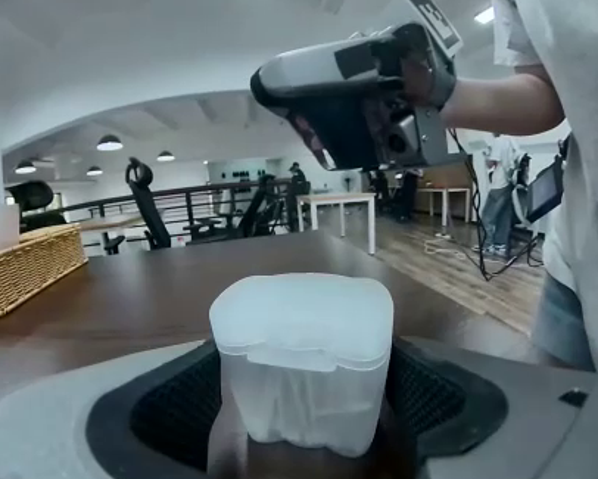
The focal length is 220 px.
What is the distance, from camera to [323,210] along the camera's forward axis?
4.78 metres

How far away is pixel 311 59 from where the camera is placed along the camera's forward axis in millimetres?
114

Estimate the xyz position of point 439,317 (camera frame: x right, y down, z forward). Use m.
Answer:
(0.134, 0.076, 0.187)

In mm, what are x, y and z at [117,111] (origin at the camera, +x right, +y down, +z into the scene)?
(-2370, -1639, 2156)

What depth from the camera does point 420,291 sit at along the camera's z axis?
0.24m

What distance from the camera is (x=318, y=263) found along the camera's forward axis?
1.206 feet

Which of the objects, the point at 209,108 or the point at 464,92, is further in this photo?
the point at 209,108

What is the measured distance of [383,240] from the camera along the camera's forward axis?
326.4 cm

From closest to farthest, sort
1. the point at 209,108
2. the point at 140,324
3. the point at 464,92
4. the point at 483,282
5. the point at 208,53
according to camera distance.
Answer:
the point at 464,92 → the point at 140,324 → the point at 483,282 → the point at 208,53 → the point at 209,108

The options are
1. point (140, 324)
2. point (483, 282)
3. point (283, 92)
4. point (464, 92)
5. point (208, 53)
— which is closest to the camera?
point (283, 92)

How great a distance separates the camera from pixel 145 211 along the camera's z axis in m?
1.10

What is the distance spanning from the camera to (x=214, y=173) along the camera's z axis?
7.20 m

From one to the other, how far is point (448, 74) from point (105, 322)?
42.4 centimetres

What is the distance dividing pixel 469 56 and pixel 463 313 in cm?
503.8

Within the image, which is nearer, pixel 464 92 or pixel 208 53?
pixel 464 92

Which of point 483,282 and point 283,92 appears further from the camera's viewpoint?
point 483,282

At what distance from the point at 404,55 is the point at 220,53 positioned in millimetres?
3124

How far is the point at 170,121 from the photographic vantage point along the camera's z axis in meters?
5.18

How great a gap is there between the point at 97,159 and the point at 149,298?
24.847 ft

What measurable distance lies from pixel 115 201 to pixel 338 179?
5753 mm

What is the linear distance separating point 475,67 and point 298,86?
509.0cm

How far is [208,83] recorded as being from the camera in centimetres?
223.0

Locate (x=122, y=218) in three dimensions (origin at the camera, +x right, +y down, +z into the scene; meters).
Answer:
(-1.598, -0.174, 1.713)
